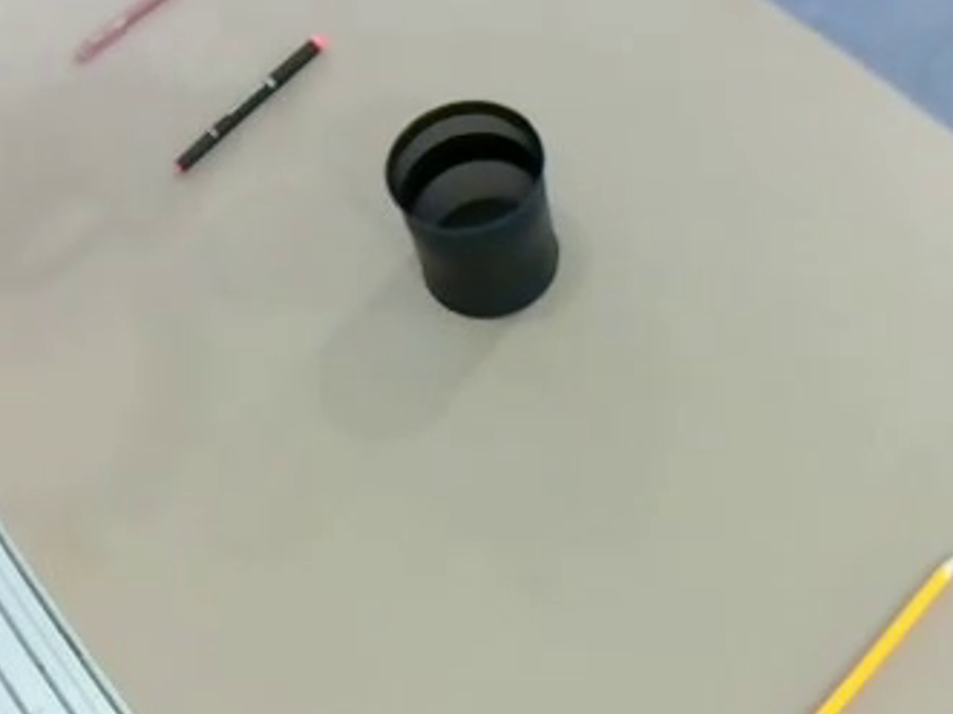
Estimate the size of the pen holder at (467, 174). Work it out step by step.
True size ≈ 11.7 cm
Edge pixels: (456, 106), (487, 314)
Size in the image = √((487 - 456)² + (314 - 106)²) = 210 px
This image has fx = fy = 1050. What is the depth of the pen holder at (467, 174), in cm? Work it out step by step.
Distance = focal length · true size / size in the image = 1050 · 11.7 / 210 = 58.5 cm
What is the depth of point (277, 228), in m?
0.64
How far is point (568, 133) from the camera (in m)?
0.63
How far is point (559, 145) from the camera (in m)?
0.63
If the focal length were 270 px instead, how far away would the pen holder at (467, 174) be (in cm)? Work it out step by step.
Distance = focal length · true size / size in the image = 270 · 11.7 / 210 = 15.0 cm
